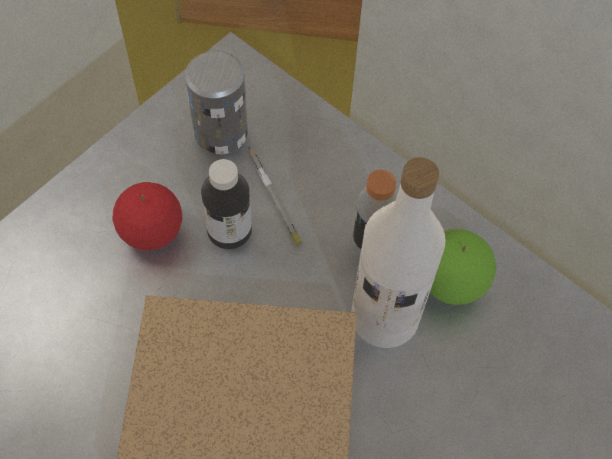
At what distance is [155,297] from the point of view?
3.102 feet

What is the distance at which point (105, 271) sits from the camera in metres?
1.034

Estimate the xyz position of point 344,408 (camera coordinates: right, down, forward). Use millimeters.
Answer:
(38, 175, 894)

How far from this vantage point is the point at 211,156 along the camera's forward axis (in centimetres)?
111.0

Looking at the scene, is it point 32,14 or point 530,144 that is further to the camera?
point 530,144

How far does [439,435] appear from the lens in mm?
953

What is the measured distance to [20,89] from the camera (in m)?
1.379

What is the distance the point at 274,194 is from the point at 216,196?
4.99 inches

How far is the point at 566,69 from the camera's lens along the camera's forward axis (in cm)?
127.0

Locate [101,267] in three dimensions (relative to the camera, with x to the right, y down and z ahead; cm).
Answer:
(-23.2, 4.3, 103.6)

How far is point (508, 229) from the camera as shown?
1.657 m

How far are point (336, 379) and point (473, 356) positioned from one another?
0.577 ft

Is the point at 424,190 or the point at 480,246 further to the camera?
the point at 480,246

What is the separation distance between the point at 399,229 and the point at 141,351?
299mm

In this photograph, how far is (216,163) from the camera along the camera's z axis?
0.955 metres

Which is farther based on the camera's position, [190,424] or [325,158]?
[325,158]

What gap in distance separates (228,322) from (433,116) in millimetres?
765
